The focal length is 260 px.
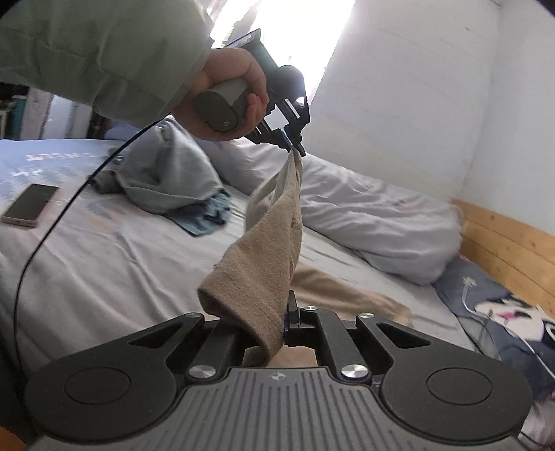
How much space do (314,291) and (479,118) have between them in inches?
69.92

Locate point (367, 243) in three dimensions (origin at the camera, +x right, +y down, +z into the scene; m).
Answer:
(0.283, 0.026, 0.776)

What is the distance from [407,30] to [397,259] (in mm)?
1572

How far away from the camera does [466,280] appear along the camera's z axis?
0.73m

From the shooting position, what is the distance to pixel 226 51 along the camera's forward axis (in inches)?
7.71

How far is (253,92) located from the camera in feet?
0.77

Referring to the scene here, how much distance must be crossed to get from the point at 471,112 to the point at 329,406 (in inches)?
77.02

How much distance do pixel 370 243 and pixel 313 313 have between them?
28.79 inches

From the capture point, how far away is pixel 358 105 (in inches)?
53.85

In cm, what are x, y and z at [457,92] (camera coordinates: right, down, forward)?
(119.5, -94.8, 121.2)

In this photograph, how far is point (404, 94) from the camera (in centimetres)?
129.5

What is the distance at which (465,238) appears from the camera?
3.729 feet

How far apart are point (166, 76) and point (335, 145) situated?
1427 mm

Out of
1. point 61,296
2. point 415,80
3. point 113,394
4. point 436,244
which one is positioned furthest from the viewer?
point 415,80

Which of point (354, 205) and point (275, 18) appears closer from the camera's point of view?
point (354, 205)

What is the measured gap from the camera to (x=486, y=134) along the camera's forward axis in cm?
118.2

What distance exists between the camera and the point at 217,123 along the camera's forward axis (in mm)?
207

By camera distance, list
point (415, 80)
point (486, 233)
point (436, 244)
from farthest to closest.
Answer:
point (415, 80)
point (486, 233)
point (436, 244)

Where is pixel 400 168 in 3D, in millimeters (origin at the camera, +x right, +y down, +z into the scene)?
(750, -409, 1420)

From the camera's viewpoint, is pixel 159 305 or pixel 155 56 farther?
pixel 159 305

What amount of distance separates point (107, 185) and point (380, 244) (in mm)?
758

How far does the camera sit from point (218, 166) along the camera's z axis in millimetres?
944
